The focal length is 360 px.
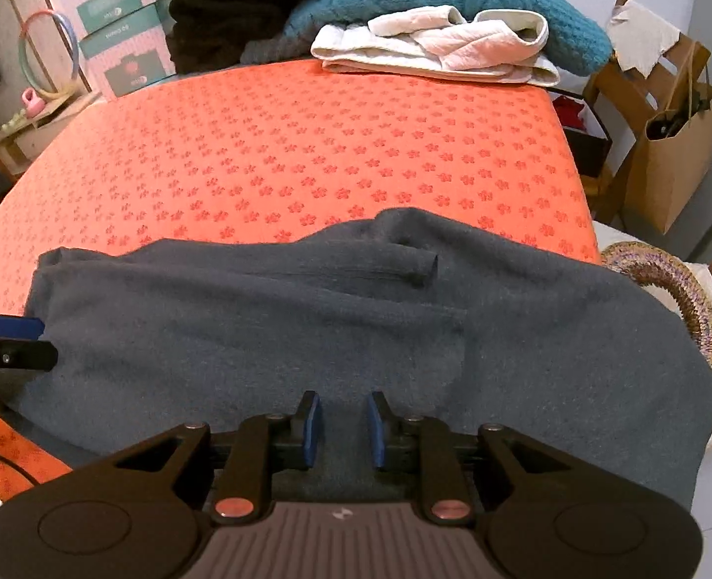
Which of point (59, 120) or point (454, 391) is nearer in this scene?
point (454, 391)

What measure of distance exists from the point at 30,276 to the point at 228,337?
0.994ft

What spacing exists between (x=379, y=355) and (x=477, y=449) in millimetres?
76

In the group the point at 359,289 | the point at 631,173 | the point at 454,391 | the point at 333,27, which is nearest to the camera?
the point at 454,391

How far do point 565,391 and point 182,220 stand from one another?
297 mm

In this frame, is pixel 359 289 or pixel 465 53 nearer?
pixel 359 289

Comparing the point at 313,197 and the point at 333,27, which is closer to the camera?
the point at 313,197

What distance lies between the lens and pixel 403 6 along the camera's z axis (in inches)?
13.44

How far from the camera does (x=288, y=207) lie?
272mm

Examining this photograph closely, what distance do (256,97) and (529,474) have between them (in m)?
0.459

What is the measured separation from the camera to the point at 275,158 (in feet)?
1.022

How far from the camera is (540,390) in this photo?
6.17 inches

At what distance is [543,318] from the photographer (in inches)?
6.84

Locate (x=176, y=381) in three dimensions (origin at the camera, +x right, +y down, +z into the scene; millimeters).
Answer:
(-83, 42, 152)

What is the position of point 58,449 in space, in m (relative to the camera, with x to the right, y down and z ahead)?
(-0.165, 0.087, 0.139)

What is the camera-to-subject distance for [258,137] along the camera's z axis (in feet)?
1.102

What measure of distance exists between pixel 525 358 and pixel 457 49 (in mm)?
348

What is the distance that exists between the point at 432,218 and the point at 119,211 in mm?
295

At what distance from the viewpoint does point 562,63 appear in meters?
0.343

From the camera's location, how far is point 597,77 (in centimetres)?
80.1

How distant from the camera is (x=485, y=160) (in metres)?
0.288

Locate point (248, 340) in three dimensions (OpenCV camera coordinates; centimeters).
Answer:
(-4.8, 2.3, 15.9)

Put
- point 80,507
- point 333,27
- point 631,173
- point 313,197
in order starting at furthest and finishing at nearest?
point 631,173 → point 333,27 → point 313,197 → point 80,507
